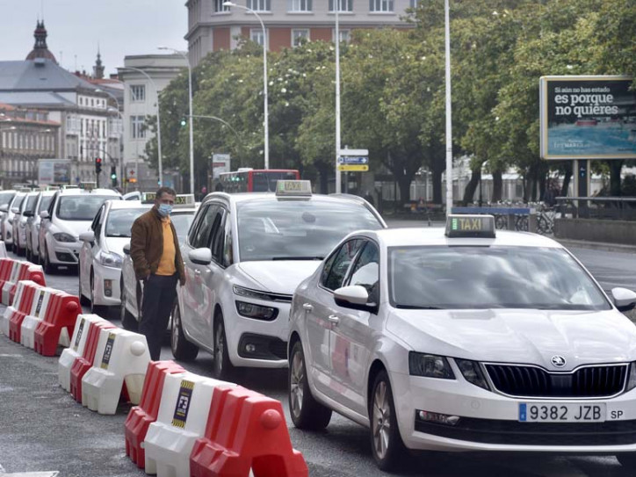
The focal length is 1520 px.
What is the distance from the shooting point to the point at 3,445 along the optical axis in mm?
9551

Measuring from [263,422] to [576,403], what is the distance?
1.74 m

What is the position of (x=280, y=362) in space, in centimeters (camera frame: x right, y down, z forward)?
(-30, 100, 1222)

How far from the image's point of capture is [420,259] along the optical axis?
9.44 meters

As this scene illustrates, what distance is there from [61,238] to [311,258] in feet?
55.9

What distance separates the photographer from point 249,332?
1221cm

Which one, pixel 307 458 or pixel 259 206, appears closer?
pixel 307 458

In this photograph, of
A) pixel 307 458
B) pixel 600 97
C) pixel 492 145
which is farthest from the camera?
pixel 492 145

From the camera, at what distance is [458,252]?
9.52 m

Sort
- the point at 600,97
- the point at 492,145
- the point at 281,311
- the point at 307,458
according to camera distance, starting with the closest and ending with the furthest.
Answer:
the point at 307,458
the point at 281,311
the point at 600,97
the point at 492,145

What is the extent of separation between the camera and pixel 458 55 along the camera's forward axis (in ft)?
212

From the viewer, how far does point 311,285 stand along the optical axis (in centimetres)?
1056

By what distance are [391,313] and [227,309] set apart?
3.83 m

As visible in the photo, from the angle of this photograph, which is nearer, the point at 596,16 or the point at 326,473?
the point at 326,473

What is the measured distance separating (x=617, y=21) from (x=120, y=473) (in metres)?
38.0

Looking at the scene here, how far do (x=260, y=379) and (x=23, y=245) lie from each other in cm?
2571

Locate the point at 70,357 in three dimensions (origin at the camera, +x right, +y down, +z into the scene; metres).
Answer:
(-1.98, 0.95, 12.14)

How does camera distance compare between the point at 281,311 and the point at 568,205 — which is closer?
the point at 281,311

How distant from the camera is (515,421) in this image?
7903 mm

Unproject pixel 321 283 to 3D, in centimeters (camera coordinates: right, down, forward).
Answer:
(2, 31, 1035)

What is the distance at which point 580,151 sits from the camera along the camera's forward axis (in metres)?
48.2

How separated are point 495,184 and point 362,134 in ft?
24.3

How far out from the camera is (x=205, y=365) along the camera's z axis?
14311 mm
